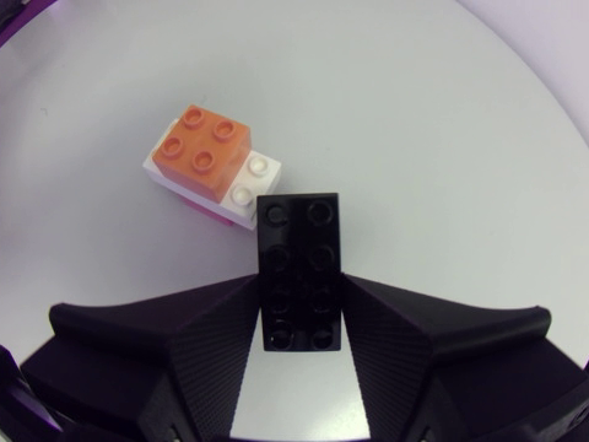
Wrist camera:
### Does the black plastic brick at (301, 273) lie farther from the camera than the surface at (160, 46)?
no

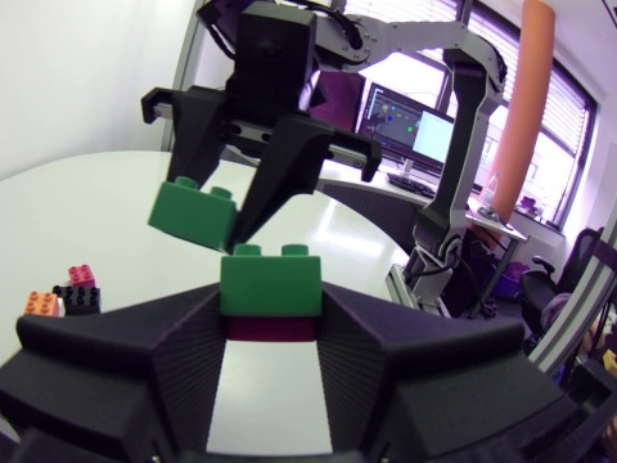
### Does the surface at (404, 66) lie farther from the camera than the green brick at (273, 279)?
yes

